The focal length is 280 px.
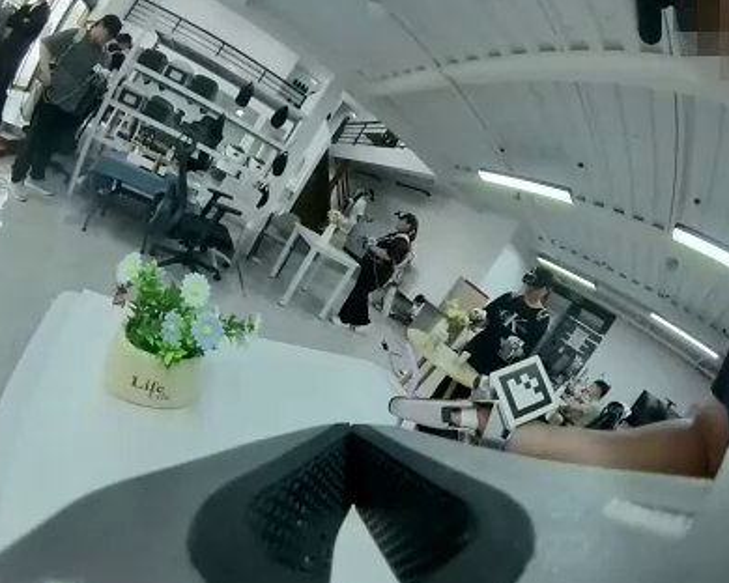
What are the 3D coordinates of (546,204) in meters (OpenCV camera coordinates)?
(2.535, -1.188, 3.485)

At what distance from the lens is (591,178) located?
7.788 feet

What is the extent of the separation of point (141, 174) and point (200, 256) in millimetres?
960

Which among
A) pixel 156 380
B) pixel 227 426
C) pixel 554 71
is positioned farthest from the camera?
pixel 554 71

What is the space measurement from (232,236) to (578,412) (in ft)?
14.157

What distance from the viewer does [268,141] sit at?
106.68 inches

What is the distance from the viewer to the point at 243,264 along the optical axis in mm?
3149

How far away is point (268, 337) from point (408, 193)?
390.4cm

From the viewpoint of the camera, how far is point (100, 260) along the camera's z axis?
1.505 m

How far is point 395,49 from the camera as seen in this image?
233.7cm

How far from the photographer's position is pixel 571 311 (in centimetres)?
453.9

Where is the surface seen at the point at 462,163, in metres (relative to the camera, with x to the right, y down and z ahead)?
(1.521, -1.953, 4.012)

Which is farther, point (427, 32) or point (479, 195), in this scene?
point (479, 195)

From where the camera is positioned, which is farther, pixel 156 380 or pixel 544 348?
pixel 544 348

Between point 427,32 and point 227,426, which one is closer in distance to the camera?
point 227,426

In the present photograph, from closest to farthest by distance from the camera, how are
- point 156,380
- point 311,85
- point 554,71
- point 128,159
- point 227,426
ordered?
point 156,380 → point 227,426 → point 554,71 → point 128,159 → point 311,85

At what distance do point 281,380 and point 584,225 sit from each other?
4.306 m

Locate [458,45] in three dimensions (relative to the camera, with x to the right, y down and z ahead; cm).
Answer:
(82.2, -204.9, 186.5)

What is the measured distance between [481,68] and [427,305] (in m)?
3.487

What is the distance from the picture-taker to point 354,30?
2.308 metres

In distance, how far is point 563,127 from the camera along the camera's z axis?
2.050 meters

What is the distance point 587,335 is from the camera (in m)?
4.322

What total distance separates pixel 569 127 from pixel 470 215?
2.523 meters
